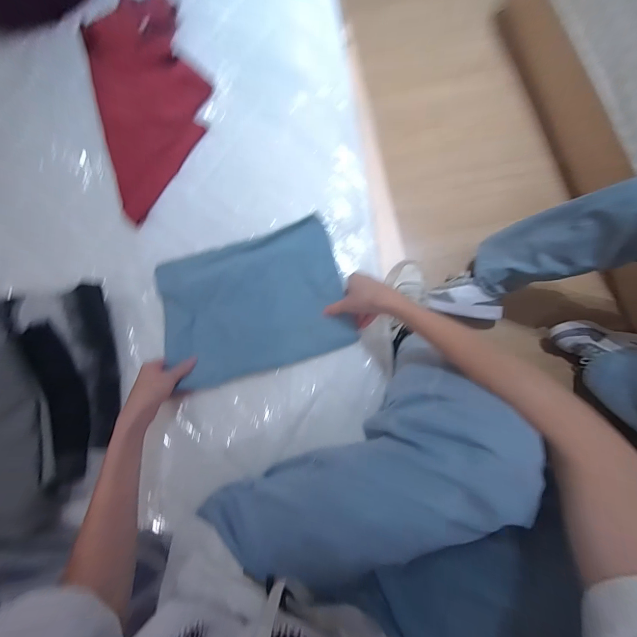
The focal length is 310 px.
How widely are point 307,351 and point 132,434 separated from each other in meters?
0.279

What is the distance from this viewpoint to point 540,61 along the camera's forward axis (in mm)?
976

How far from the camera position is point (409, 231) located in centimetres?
138.6

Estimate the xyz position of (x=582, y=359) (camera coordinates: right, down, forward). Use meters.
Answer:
(0.735, 0.112, 0.904)

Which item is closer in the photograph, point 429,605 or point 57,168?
point 429,605

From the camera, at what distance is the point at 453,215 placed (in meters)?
1.295

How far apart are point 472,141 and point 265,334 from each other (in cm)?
115.5

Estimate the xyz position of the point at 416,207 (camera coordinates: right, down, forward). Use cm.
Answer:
(41.4, -47.9, 134.6)

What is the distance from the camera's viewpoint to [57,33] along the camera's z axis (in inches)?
25.83

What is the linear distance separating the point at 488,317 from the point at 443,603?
77.0 centimetres

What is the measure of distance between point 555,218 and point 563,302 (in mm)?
372

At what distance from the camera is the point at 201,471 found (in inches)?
20.49

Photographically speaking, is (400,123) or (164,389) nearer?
(164,389)

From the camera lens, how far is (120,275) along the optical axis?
566mm

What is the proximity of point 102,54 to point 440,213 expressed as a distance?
3.891 feet

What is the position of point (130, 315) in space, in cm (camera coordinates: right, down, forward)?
(-34.6, -0.7, 56.1)

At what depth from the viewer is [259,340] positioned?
534 mm

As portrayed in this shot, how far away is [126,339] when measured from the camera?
554 millimetres

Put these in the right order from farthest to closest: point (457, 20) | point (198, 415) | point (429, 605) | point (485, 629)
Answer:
point (457, 20)
point (198, 415)
point (429, 605)
point (485, 629)

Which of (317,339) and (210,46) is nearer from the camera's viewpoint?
(317,339)

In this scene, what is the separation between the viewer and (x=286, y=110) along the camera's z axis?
615mm

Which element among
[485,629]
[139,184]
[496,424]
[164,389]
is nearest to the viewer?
[496,424]

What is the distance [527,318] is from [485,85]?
826 mm
